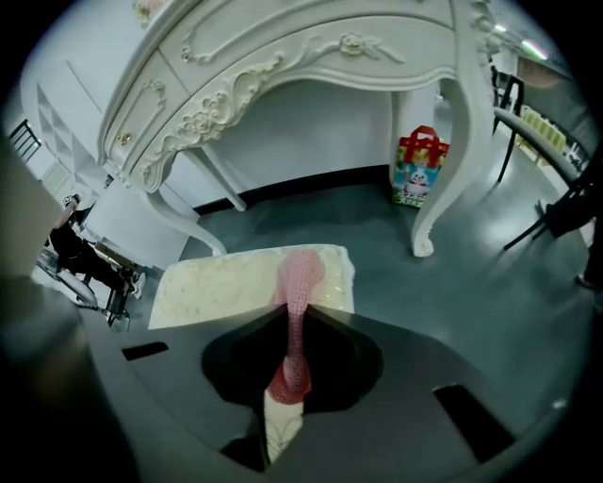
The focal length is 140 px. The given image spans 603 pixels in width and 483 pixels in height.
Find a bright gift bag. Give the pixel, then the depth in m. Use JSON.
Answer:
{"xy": [419, 171], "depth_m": 0.404}

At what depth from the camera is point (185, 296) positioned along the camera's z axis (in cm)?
15.9

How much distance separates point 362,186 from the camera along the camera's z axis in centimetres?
72.6

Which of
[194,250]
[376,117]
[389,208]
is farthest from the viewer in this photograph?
[194,250]

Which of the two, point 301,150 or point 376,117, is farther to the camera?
point 301,150

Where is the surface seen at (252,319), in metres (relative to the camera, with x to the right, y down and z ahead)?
(-0.029, 0.050, 0.076)

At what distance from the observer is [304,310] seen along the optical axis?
98 millimetres

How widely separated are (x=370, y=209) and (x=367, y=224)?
89 mm

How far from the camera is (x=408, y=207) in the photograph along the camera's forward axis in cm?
56.5

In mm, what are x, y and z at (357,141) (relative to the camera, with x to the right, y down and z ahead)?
(258, -430, 548)

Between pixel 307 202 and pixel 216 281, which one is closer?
pixel 216 281

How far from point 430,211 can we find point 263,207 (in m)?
0.854

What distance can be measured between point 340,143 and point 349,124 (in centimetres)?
9.5

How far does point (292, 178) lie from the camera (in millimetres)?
780

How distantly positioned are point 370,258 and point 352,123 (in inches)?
22.38

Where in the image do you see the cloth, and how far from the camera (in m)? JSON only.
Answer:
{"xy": [300, 280], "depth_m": 0.105}

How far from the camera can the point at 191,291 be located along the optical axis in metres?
0.160

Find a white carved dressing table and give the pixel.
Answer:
(284, 67)

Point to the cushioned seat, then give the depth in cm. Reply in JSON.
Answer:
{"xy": [215, 286], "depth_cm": 15.2}

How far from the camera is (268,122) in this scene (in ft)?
1.702

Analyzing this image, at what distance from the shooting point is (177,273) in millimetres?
194
